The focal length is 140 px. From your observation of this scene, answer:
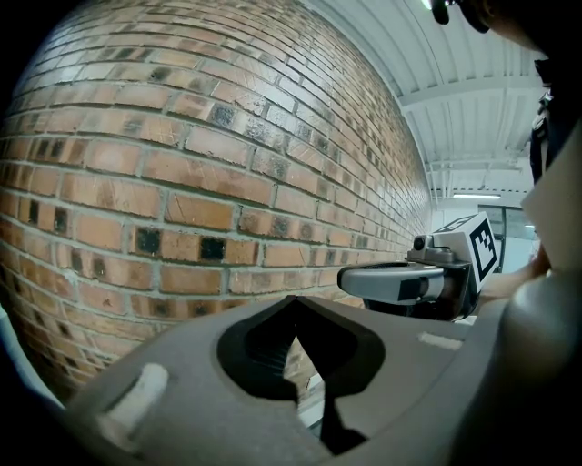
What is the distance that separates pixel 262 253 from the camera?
0.270 meters

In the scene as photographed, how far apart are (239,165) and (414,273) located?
11.22 inches

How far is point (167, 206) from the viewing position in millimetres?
169

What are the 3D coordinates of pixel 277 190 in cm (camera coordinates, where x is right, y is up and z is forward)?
(-3.1, 8.3, 27.5)

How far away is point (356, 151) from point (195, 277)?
0.584m

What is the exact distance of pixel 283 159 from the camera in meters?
0.273

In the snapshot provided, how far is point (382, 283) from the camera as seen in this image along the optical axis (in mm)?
97

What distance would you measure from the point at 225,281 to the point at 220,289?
1.9 centimetres

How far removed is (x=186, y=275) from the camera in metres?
0.194

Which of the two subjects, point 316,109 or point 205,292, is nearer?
point 205,292

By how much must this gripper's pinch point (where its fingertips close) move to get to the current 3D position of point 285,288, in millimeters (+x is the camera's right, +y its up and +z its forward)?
(-24, -81, 201)

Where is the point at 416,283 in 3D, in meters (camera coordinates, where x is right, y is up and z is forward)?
(0.100, -0.043, 0.086)

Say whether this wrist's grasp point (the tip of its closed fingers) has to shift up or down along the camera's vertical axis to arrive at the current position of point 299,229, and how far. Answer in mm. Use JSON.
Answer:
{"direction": "up", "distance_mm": 57}

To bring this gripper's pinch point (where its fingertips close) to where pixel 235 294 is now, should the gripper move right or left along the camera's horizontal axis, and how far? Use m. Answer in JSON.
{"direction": "left", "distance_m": 0.121}

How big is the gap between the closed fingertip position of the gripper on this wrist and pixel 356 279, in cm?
4.7

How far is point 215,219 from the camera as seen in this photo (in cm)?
21.5

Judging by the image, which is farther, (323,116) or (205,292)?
(323,116)

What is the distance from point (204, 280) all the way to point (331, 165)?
40.7 centimetres

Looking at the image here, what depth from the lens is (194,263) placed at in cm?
20.0

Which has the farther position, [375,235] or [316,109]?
[375,235]

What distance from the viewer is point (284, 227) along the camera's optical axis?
11.48 inches

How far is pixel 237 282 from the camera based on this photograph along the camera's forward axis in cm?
24.6

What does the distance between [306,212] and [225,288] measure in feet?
0.780

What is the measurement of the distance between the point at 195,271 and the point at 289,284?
0.666ft

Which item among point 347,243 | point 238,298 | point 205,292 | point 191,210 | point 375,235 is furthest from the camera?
point 375,235

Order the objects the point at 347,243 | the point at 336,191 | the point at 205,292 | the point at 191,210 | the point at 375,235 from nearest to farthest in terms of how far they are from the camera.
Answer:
the point at 191,210 → the point at 205,292 → the point at 336,191 → the point at 347,243 → the point at 375,235

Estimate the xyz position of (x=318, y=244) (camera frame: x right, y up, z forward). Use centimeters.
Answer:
(6.8, -3.5, 35.5)
